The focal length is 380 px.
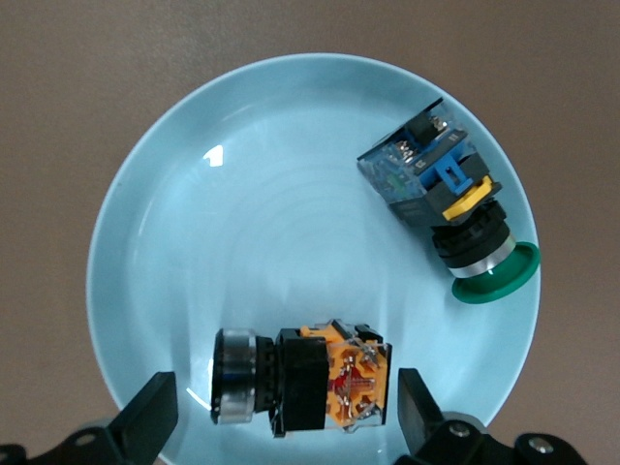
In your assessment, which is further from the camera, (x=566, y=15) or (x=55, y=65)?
(x=566, y=15)

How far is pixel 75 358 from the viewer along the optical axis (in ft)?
0.51

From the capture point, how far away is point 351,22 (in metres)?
0.17

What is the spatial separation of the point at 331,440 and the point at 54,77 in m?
0.19

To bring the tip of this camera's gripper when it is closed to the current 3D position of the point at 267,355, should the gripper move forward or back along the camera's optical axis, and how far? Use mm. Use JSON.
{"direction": "back", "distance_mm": 23}

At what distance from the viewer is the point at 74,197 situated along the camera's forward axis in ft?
0.50

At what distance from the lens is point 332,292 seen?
169 millimetres

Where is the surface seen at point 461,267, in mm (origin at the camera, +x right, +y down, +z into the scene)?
(60, 13, 151)

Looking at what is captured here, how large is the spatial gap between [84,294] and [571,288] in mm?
229

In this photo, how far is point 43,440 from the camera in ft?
0.50

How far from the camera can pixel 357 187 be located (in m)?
0.17

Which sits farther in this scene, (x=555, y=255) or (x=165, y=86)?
(x=555, y=255)

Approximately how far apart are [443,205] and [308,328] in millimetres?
74

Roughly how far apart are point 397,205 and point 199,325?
0.10 metres

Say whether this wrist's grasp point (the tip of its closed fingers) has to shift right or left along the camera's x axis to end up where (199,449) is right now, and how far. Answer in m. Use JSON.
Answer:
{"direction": "left", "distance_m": 0.036}

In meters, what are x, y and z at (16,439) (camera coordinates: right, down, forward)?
(-0.120, 0.082, 0.152)

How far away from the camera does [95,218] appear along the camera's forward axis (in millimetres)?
154

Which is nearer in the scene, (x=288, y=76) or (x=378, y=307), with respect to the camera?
(x=288, y=76)

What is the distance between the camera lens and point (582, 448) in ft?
0.64

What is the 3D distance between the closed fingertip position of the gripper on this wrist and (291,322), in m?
0.03

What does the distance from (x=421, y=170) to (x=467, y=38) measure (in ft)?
0.29

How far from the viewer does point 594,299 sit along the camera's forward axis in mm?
193

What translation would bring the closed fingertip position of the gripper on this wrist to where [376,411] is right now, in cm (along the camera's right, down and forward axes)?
(3.5, 0.5, -2.1)

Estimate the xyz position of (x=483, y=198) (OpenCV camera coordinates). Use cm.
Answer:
(6.3, -1.4, 13.8)

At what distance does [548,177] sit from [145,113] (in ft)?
0.63
